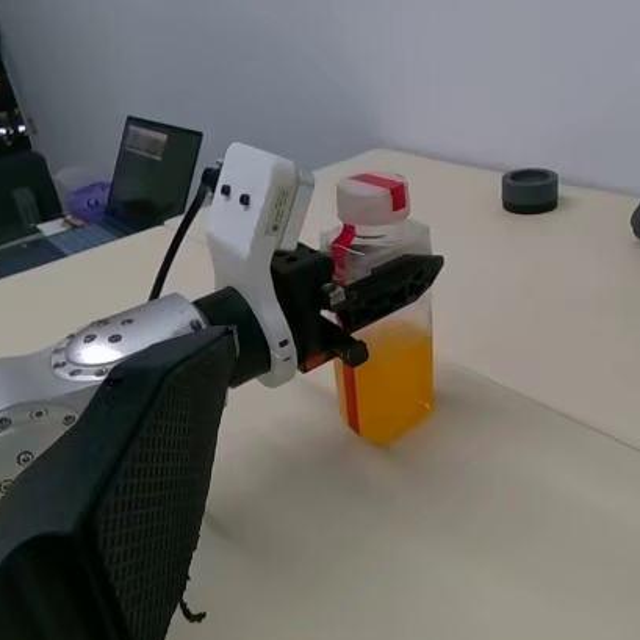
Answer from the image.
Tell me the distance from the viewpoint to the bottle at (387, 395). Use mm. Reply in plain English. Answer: In camera coordinates, the bottle at (387, 395) has a depth of 364 millimetres.
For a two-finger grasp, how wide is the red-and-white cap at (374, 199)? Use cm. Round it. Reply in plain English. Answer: The span of the red-and-white cap at (374, 199) from edge to edge is 4 centimetres.
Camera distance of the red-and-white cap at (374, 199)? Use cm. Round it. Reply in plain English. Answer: In camera coordinates, the red-and-white cap at (374, 199) has a depth of 31 centimetres.
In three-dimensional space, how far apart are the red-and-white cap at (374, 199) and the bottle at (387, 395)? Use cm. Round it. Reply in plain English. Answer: The straight-line distance between the red-and-white cap at (374, 199) and the bottle at (387, 395) is 12 centimetres.
